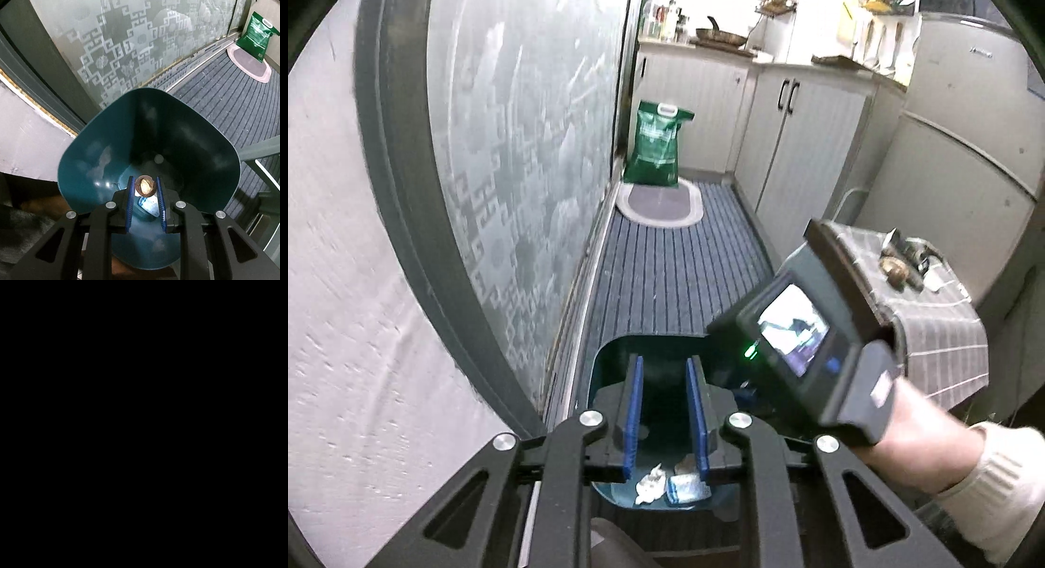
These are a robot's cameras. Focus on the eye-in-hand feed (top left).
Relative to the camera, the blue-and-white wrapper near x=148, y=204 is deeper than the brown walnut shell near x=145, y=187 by 10 inches.
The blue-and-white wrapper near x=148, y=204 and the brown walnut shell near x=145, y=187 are 12 inches apart.
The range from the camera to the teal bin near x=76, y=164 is 8 inches.
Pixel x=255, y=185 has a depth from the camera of 14 inches.
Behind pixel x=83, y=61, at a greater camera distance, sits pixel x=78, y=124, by 3 inches.
